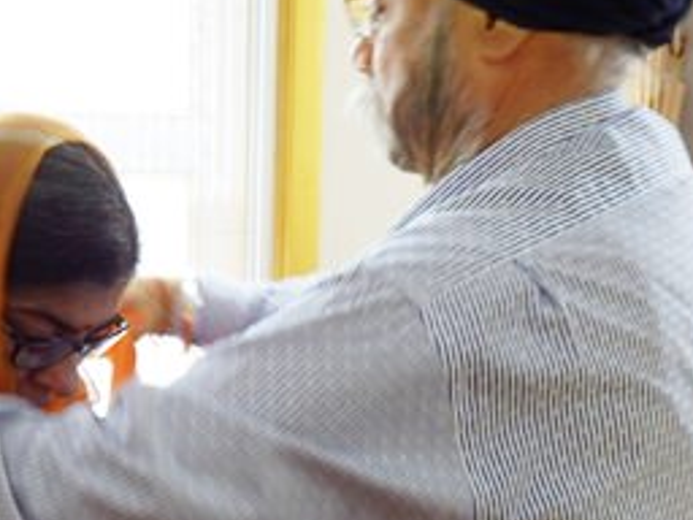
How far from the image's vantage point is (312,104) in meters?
2.00

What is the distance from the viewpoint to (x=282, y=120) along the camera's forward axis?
2.00 metres

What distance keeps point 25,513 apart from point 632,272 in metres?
0.47

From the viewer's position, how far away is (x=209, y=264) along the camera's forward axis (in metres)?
2.02

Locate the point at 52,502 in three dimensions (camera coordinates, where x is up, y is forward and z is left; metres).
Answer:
(-0.16, 0.76, 0.20)

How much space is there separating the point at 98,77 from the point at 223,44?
23 cm

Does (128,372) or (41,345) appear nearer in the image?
(41,345)

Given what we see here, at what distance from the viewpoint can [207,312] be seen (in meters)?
1.39

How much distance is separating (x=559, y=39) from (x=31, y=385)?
1.77ft

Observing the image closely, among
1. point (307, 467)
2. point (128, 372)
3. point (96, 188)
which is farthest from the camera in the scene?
point (128, 372)

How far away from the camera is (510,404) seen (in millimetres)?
834

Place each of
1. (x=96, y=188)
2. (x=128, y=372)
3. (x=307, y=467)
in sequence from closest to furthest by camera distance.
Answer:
(x=307, y=467), (x=96, y=188), (x=128, y=372)

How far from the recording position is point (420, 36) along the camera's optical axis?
3.36 feet

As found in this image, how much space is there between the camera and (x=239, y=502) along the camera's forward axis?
0.77m

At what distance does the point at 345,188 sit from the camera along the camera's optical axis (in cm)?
205

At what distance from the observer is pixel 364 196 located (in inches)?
81.6

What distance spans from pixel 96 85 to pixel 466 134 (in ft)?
3.37

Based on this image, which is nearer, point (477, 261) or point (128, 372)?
point (477, 261)

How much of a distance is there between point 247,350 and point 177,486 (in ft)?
0.35

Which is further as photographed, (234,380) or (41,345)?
(41,345)

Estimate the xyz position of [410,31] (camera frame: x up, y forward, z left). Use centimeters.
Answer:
(19, 103, -5)

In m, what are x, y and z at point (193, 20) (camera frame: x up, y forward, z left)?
(0.40, 1.98, 0.26)

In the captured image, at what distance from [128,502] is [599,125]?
0.47m
